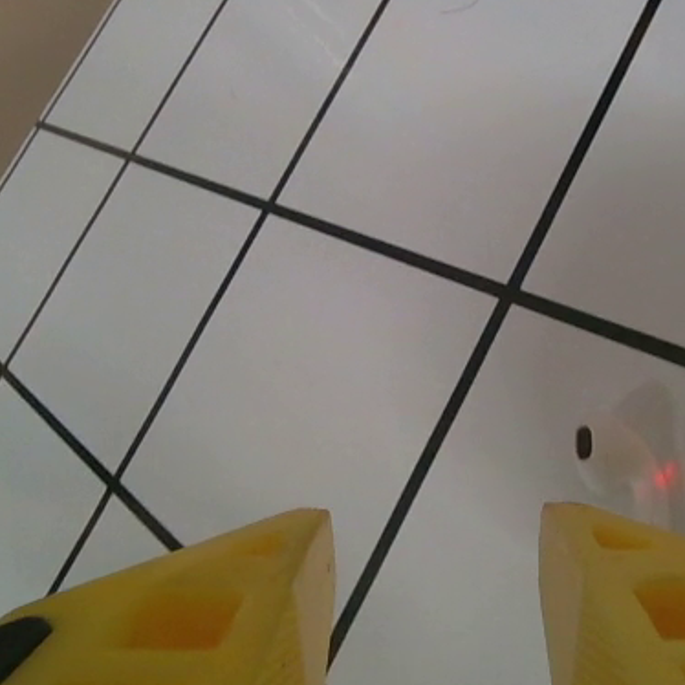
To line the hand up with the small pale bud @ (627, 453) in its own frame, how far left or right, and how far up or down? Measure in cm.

4.0 to the right, 2.5 down

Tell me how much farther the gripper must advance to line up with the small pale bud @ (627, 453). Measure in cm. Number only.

4.7

